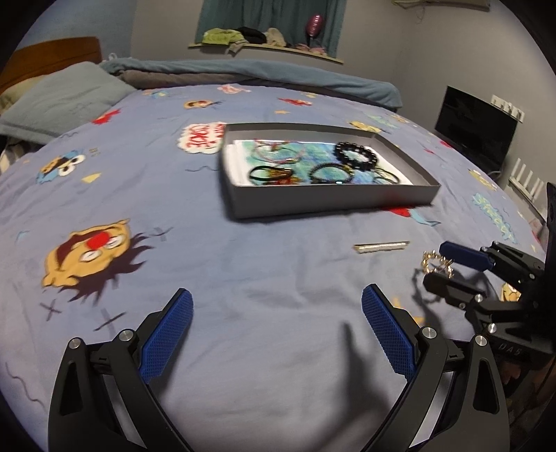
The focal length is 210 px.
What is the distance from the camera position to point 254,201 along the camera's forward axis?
188 millimetres

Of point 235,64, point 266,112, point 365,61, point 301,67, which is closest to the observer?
point 266,112

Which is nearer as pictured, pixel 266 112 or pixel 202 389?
pixel 202 389

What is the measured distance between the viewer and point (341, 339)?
0.388 feet

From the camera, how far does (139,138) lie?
31.1 centimetres

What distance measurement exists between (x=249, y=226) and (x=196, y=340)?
0.111 m

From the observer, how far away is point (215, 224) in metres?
0.188

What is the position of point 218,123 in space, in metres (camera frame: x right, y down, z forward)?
(-0.123, -0.218, 0.390)

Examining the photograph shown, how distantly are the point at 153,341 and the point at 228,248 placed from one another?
0.355ft

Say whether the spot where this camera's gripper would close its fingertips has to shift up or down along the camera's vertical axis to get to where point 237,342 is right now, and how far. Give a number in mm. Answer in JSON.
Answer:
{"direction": "down", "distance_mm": 30}

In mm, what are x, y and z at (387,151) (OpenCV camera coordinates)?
(208, -149, 350)

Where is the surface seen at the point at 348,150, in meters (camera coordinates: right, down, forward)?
(0.128, -0.144, 0.357)

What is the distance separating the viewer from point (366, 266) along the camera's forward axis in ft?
0.546

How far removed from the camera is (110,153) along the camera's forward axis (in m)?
0.260

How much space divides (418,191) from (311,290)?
8.23 inches

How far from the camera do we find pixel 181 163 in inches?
10.11

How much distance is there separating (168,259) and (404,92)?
2577mm

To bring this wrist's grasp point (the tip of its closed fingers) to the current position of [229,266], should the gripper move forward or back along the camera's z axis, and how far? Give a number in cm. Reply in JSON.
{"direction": "forward", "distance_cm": 2.4}

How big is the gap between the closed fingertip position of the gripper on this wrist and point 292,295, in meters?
0.017

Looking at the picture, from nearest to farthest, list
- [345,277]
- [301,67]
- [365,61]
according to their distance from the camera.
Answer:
1. [345,277]
2. [301,67]
3. [365,61]

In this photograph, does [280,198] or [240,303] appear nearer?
[240,303]

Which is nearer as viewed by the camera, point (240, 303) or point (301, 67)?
point (240, 303)

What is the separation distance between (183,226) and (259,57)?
2291 millimetres

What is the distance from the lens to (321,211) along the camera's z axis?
0.217m

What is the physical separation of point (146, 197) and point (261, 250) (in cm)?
14.2

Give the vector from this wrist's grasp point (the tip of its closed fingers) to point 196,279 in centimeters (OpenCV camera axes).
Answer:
(-5.6, 0.0, 0.9)

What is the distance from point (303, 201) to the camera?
0.202 m
